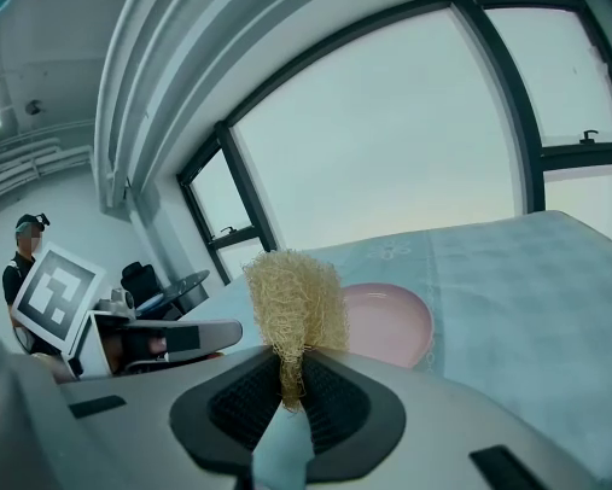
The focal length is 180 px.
Q: Depth to the plate, please. Measure in millimeters. (Use 'None' if it's out of view.)
A: 302
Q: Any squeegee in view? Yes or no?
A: no
Q: At what distance from the camera does the spot at (180,330) appear? Measure in millimeters.
A: 114
